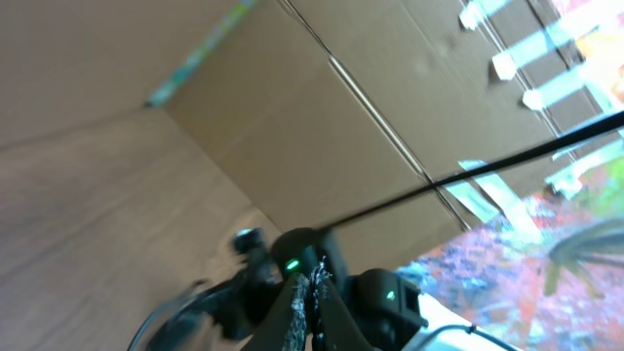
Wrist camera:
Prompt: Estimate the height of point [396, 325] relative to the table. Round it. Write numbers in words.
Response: Thirty-seven centimetres

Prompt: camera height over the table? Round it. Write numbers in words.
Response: Fifty-one centimetres

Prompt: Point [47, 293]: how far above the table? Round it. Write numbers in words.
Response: Zero centimetres

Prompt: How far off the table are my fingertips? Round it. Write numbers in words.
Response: Forty-six centimetres

